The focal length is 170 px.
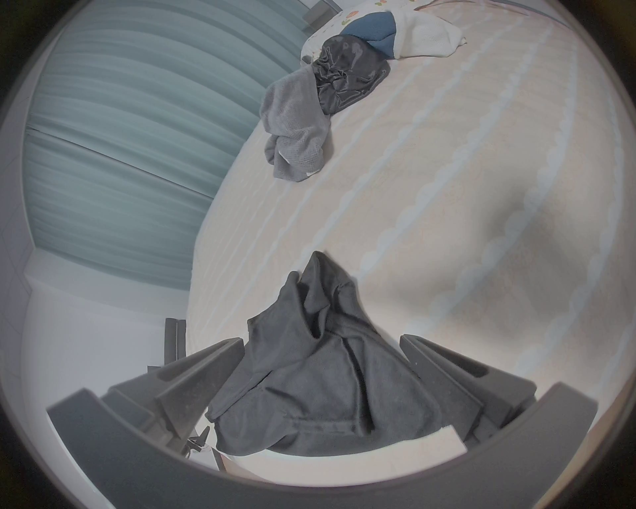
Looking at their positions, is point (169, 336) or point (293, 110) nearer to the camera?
point (293, 110)

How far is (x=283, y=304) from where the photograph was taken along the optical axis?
21.7 cm

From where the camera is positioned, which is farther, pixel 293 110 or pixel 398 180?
pixel 293 110

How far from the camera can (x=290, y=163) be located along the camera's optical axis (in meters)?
0.267

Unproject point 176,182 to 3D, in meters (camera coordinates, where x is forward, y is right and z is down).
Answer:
(1.130, -1.194, -0.615)

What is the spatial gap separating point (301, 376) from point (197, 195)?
168.5 cm

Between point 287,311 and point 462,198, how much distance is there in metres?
0.221

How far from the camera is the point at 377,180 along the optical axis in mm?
180

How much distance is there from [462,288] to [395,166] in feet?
0.462

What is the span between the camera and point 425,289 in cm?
12.4

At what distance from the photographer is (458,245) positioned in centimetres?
11.3

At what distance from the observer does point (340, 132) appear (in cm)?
25.1

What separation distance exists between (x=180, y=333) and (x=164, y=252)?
1071mm

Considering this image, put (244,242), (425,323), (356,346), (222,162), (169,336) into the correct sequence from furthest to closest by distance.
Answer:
(169,336) → (222,162) → (244,242) → (356,346) → (425,323)

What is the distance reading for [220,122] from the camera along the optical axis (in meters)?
0.955

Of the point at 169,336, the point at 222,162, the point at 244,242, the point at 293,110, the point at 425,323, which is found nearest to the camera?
the point at 425,323

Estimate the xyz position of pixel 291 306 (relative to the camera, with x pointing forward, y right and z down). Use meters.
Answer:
(0.202, -0.032, 0.061)

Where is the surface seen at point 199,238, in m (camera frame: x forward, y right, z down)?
(1.151, -0.899, -0.130)

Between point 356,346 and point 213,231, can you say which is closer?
point 356,346

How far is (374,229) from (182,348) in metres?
2.595

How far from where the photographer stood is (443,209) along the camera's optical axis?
126mm

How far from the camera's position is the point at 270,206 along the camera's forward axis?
34.9 centimetres

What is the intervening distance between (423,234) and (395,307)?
2.67 inches
